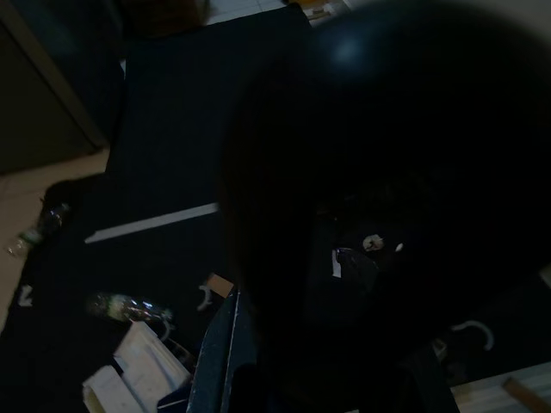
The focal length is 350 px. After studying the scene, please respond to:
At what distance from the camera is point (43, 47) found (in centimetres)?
95.0

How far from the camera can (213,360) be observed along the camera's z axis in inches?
2.76

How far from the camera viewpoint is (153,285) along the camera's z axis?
86.1cm

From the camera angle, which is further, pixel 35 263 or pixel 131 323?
pixel 35 263

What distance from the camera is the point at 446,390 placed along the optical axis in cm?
6.6

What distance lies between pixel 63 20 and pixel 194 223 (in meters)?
0.774

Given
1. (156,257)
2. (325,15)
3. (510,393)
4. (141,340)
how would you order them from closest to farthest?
(510,393) < (141,340) < (156,257) < (325,15)

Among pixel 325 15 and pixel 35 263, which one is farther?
pixel 325 15

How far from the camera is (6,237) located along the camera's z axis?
1.046 m

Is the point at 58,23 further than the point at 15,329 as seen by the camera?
Yes

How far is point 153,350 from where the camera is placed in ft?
2.416

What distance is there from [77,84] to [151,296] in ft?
2.332

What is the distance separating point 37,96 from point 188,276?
0.728 meters

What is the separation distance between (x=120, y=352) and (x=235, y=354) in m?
0.829

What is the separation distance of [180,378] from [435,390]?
0.743m

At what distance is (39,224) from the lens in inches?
39.51

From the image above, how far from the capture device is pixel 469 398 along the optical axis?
63.1cm

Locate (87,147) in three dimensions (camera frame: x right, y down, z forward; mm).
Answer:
(-646, -192, 1186)

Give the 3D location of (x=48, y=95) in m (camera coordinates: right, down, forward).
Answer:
(-0.682, -0.325, 1.038)

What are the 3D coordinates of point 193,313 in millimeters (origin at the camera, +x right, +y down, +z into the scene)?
(-191, 253, 801)

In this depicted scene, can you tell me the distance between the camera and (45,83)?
101.3 centimetres

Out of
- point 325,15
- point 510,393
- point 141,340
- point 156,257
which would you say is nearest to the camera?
point 510,393

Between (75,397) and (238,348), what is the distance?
88.0 cm
